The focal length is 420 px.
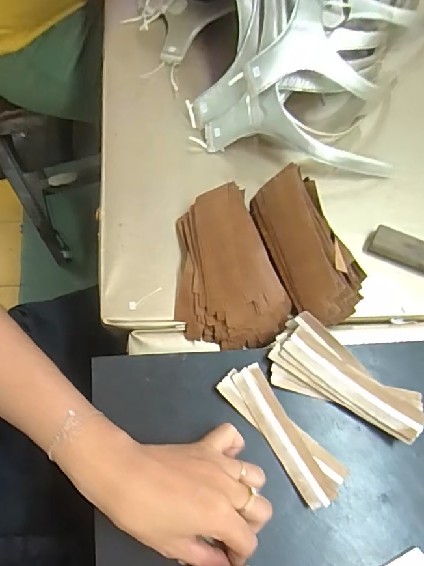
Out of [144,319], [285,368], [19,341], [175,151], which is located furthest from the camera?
[175,151]

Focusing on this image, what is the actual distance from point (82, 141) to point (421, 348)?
2.259ft

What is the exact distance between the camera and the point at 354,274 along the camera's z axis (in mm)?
381

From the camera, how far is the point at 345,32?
487mm

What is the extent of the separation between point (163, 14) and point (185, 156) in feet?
0.570

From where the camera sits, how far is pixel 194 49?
512 millimetres

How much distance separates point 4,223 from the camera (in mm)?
1233

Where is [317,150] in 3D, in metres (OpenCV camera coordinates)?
(0.094, -0.114, 0.439)

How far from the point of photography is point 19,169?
2.913 feet

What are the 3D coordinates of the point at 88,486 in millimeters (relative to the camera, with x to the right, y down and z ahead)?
(-81, 135, 251)

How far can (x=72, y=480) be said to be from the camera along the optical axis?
0.839ft

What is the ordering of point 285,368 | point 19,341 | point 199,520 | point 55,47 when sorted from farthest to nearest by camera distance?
point 55,47 > point 285,368 > point 19,341 > point 199,520

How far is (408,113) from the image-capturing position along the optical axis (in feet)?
1.608

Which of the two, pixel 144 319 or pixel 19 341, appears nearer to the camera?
pixel 19 341

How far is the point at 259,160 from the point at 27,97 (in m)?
0.475

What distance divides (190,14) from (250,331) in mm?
356

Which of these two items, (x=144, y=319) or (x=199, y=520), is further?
(x=144, y=319)

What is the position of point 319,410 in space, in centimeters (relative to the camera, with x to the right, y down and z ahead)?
(8.9, 10.8, 34.5)

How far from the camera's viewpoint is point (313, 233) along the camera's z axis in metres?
0.379

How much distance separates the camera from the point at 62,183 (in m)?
1.160

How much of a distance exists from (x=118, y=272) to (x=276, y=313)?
152 millimetres

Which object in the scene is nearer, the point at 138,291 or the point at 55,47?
the point at 138,291

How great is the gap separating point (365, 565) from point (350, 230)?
0.296 metres
